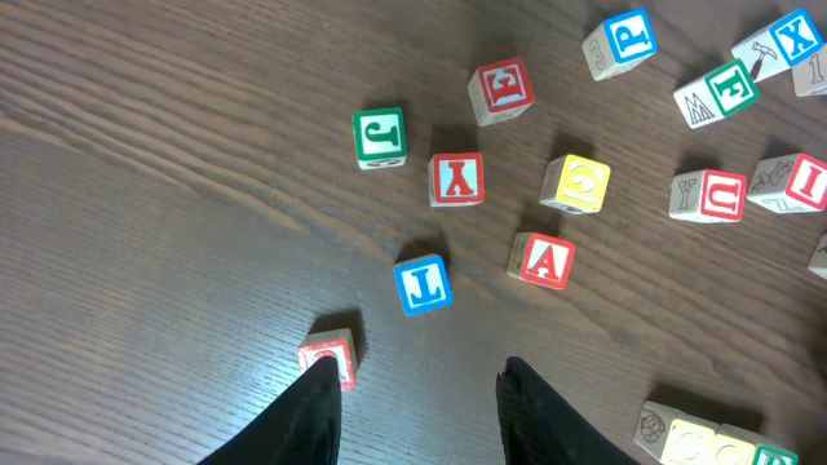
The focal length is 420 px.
How far are the green-lettered block at (377,123) and the yellow block at (584,176) from each other? Answer in a sentence.
A straight line from the green-lettered block at (377,123) to the yellow block at (584,176) would be 5.2 inches long.
Can I get the width of the green-lettered block at (377,123)? Answer in a sentence.
The real-world width of the green-lettered block at (377,123) is close to 1.2 inches.
How much is the width of the yellow block at (584,176)? Tell me briefly.
Edge to edge, the yellow block at (584,176) spans 1.1 inches.
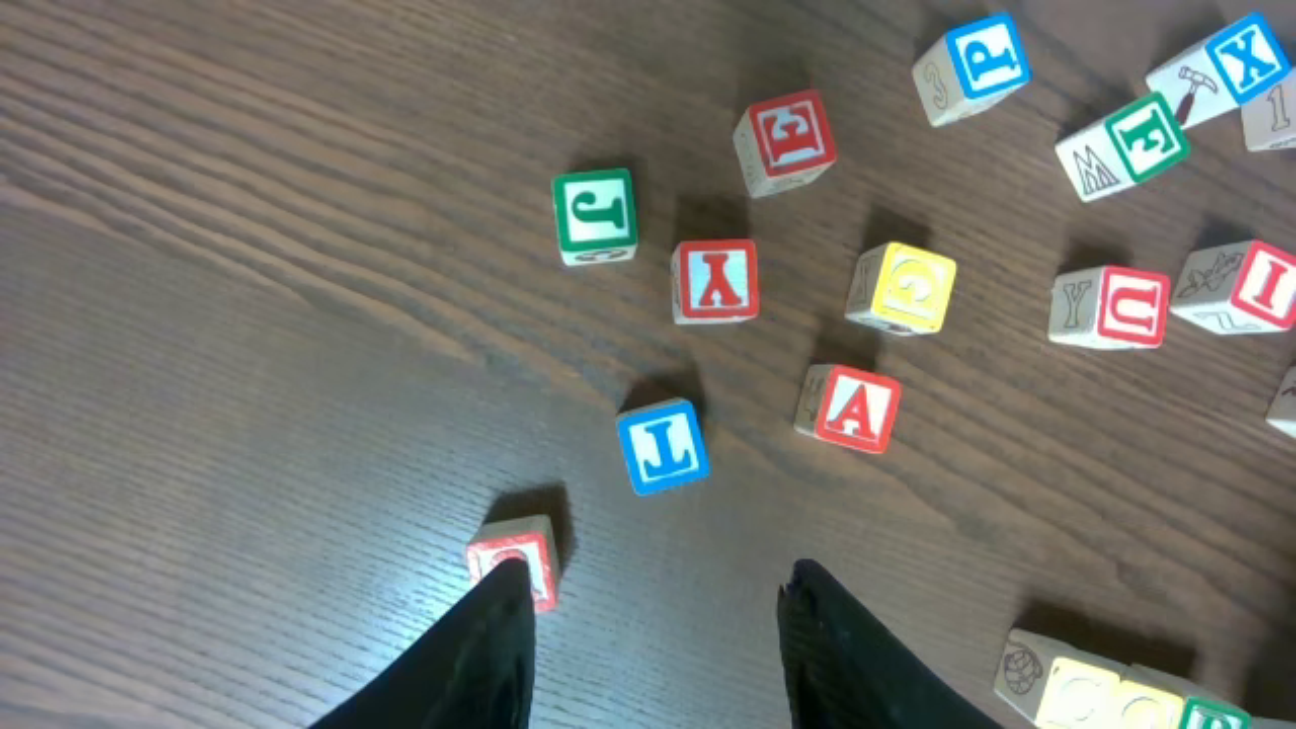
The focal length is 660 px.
How far are the turtle drawing at (1023,669) and the yellow block at (916,276) from each other? Answer in a sentence.
A straight line from the turtle drawing at (1023,669) to the yellow block at (916,276) would be 6.9 inches long.
